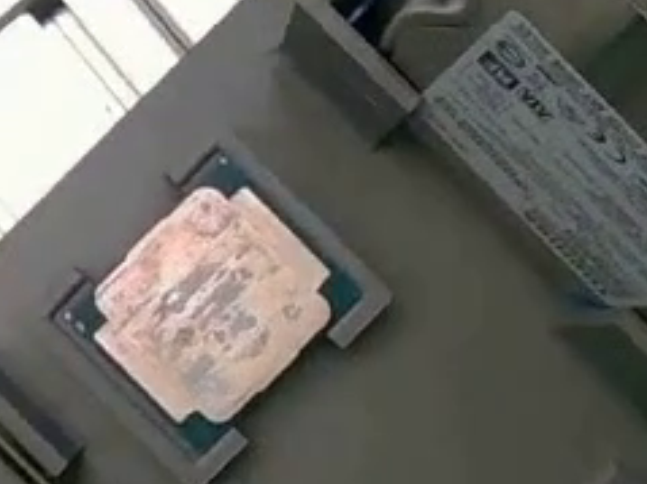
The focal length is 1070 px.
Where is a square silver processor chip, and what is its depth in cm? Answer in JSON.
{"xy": [212, 301], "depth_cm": 24.1}
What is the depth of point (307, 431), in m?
0.255
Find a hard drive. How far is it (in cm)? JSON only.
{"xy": [629, 44], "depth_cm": 14.0}
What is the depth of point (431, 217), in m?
0.254
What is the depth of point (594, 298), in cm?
23.4
